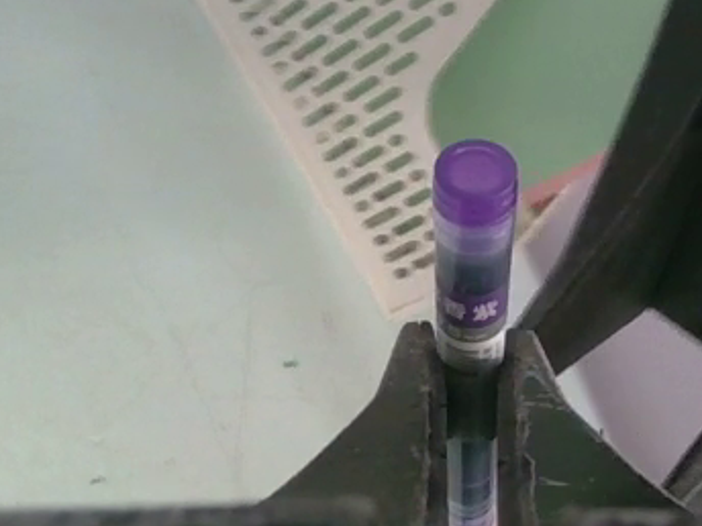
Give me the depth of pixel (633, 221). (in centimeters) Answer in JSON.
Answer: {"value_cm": 21.3}
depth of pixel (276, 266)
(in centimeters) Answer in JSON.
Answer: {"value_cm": 50.6}
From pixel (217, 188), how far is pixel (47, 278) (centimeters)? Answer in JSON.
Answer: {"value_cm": 12.8}
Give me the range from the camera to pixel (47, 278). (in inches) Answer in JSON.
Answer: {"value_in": 15.3}
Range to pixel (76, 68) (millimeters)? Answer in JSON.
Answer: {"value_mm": 450}
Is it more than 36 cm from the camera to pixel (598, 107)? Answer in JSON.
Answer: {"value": true}
